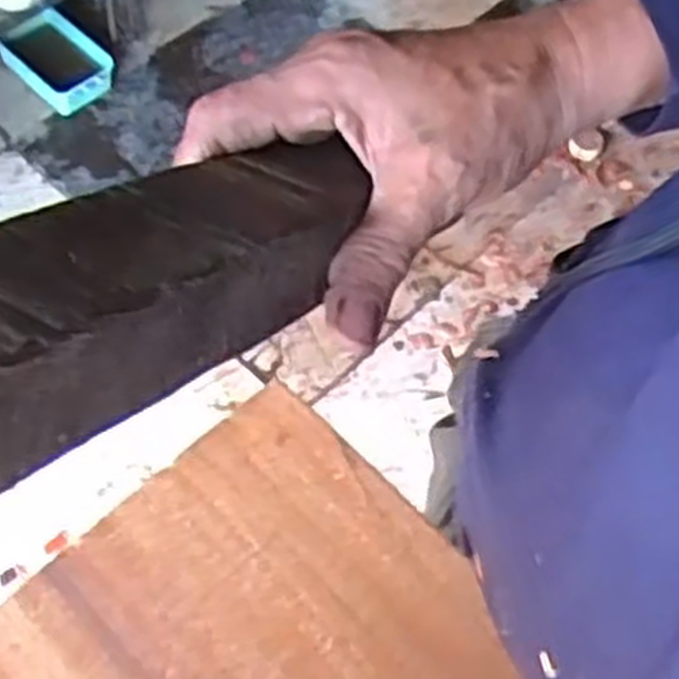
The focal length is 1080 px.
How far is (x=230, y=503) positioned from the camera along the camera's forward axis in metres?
0.396

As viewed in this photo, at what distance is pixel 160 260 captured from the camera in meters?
0.295

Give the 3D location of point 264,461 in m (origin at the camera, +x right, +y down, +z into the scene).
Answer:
(-0.028, 0.044, 0.404)

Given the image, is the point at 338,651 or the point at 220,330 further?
the point at 338,651

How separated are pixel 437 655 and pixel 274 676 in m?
0.056

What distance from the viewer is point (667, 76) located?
0.389 metres

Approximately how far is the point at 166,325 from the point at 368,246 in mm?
89

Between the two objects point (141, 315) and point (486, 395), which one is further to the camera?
point (486, 395)

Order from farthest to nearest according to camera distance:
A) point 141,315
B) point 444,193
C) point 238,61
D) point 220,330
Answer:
point 238,61 > point 444,193 > point 220,330 > point 141,315

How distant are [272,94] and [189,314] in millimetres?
101

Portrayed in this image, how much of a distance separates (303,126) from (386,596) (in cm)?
16.5

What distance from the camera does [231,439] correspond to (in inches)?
16.02

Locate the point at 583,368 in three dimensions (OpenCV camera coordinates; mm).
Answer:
(74, 8, 332)

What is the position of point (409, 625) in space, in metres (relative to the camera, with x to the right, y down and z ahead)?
(0.024, 0.097, 0.381)

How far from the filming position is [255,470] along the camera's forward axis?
15.87 inches

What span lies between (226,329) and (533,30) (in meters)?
0.157

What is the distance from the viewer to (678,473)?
0.900 ft

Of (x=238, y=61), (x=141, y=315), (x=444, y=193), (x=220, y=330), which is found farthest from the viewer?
(x=238, y=61)

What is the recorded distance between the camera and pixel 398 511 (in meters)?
0.401

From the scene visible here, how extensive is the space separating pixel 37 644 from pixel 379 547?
12.1 cm

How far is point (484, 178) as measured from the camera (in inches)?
14.18

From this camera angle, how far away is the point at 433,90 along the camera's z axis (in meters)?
0.359
